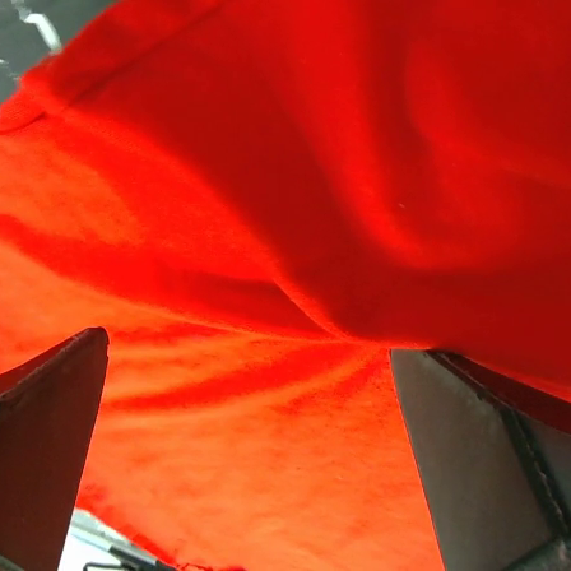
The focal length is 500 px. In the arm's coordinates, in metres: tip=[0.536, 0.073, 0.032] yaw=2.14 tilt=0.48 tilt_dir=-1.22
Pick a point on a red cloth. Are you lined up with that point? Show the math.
Red cloth: at (289, 170)
Spot straight below the gripper: (270, 300)
Offset right in the image: about 0.003 m
Offset up in the image: about 0.050 m
Image right, in the arm's axes = (cos(yaw), sin(yaw)) = (cos(2.14), sin(2.14)) = (-0.539, 0.842)
Image up, in the arm's axes = (-sin(yaw), cos(yaw)) = (-0.842, -0.539)
Move = offset right * image right + offset up * image up = 0.003 * (-0.539, 0.842) + 0.050 * (-0.842, -0.539) = (-0.044, -0.024) m
New position = tip + move = (0.536, 0.073) + (-0.044, -0.024) = (0.492, 0.049) m
Length of the move = sqrt((-0.044)^2 + (-0.024)^2) = 0.050 m
Lined up (within 0.02 m)? 0.050 >= 0.02, so no
